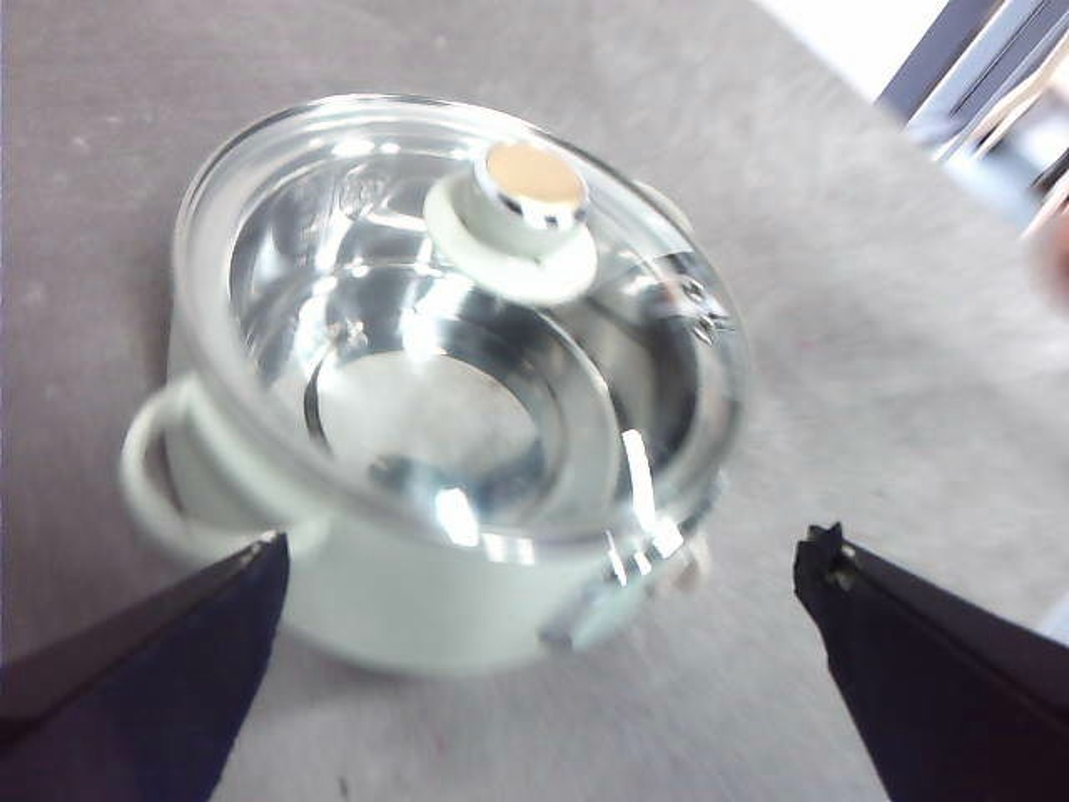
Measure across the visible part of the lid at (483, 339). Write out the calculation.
Physical size ≈ 23.3 cm
Edge pixels: (182, 210), (729, 444)
Size in pixels = √((729 − 182)² + (444 − 210)²) = 595 px
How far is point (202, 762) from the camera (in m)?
0.09
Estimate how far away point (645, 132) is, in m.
0.72
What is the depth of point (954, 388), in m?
0.64
